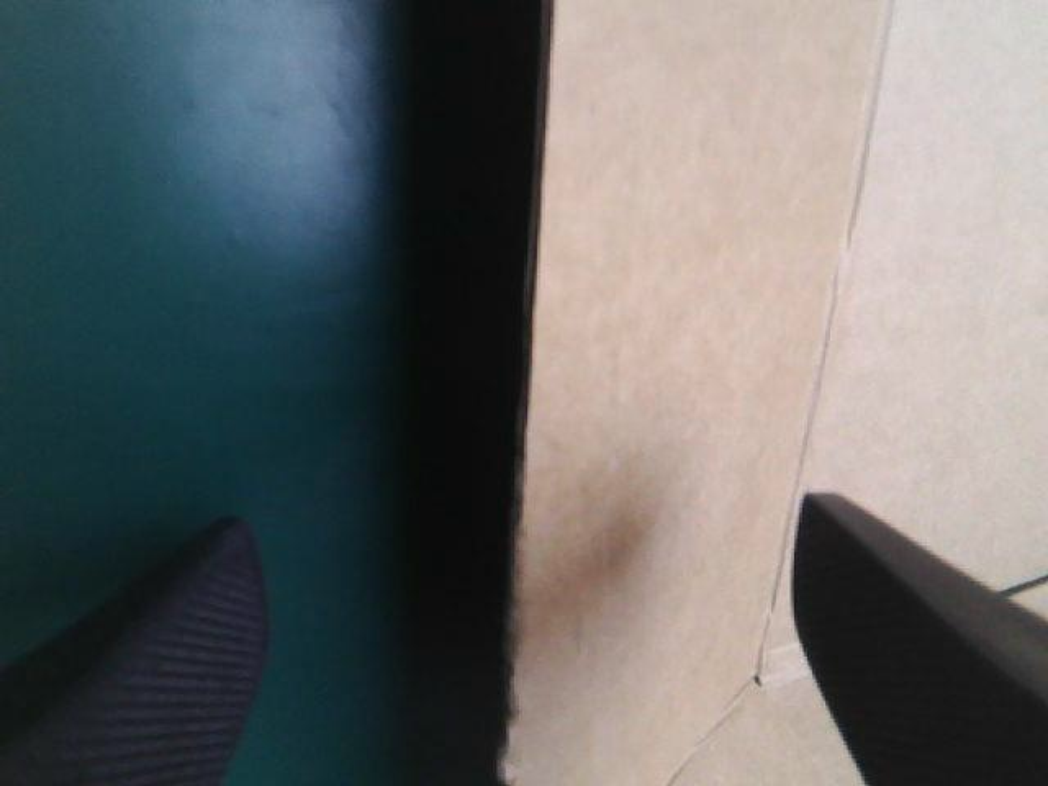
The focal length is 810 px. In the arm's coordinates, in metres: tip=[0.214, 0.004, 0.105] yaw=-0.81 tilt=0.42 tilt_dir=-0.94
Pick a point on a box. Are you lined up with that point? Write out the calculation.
Box: at (688, 328)
Where the gripper would land: (528, 565)
Gap right in the image ≈ 0.031 m
Gap up in the image ≈ 0.030 m
Image right, in the arm's axes = (cos(yaw), sin(yaw)) = (cos(-0.81), sin(-0.81)) = (0.689, -0.724)
Image up, in the arm's axes = (-sin(yaw), cos(yaw)) = (0.724, 0.689)
Move = gap right × image right + gap up × image up = 0.031 × (0.689, -0.724) + 0.030 × (0.724, 0.689) = (0.043, -0.002) m
Target = tip + move = (0.214, 0.004) + (0.043, -0.002) = (0.257, 0.002) m
Distance to move = √(0.043² + (-0.002)²) = 0.043 m
Lined up (within 0.02 m)? 0.043 ≥ 0.02, so no
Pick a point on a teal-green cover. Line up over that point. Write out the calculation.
Teal-green cover: at (198, 246)
Where the gripper would land: (528, 565)
Gap right in the image ≈ -0.034 m
Gap up in the image ≈ 0.045 m
Image right, in the arm's axes = (cos(yaw), sin(yaw)) = (cos(-0.81), sin(-0.81)) = (0.689, -0.724)
Image up, in the arm's axes = (-sin(yaw), cos(yaw)) = (0.724, 0.689)
Move = gap right × image right + gap up × image up = -0.034 × (0.689, -0.724) + 0.045 × (0.724, 0.689) = (0.009, 0.056) m
Target = tip + move = (0.214, 0.004) + (0.009, 0.056) = (0.223, 0.060) m
Distance to move = √(0.009² + 0.056²) = 0.057 m
Lined up before the move (within 0.02 m)? 0.057 ≥ 0.02, so no
